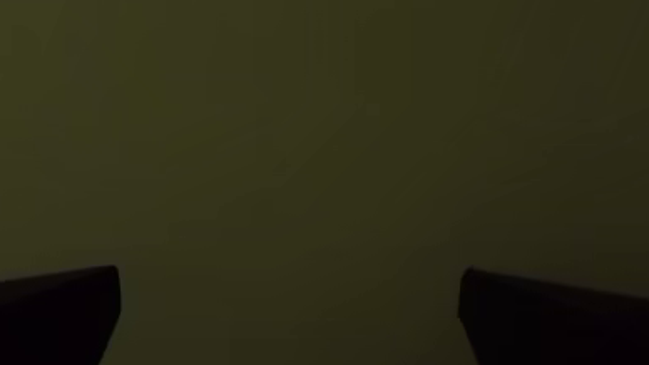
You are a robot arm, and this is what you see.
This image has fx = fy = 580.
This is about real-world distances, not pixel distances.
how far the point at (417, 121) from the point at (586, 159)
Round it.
I get 18cm.
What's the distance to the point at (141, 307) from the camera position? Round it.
About 55cm.
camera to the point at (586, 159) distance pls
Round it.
Roughly 53cm.
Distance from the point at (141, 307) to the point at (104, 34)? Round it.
It's about 27cm.
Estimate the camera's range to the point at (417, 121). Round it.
Somewhere near 51cm.
